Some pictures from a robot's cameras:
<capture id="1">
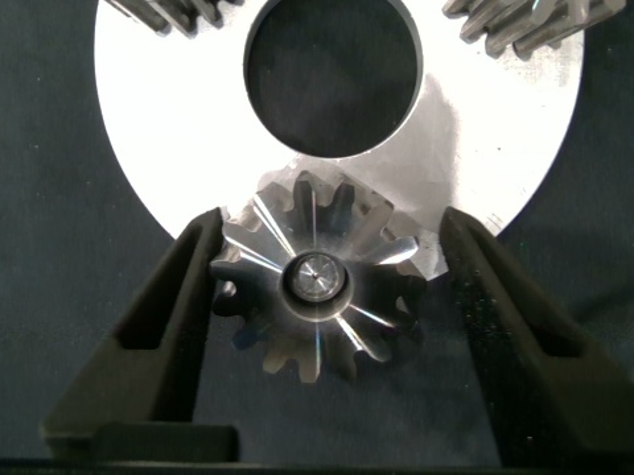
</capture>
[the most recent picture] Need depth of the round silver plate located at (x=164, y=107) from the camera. 11.8 cm.
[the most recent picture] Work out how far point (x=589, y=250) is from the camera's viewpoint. 13.7 cm.
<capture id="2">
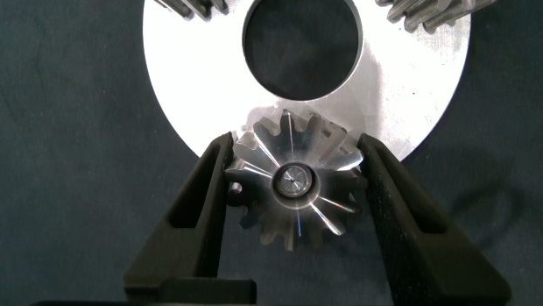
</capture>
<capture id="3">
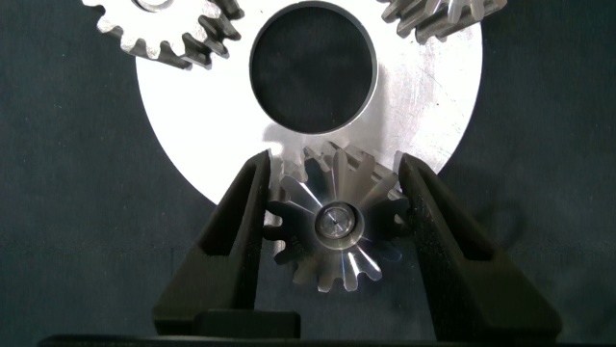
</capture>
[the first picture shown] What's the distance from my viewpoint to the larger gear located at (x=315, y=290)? 10.3 cm.
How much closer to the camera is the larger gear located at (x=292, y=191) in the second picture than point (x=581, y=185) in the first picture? 3.1 cm.
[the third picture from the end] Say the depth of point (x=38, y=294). 13.8 cm.
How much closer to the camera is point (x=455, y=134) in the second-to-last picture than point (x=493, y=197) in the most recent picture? 2.4 cm.
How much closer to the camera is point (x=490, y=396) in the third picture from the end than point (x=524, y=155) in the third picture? 5.4 cm.
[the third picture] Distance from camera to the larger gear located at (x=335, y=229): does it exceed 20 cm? No.
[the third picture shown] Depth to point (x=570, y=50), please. 13.6 cm.
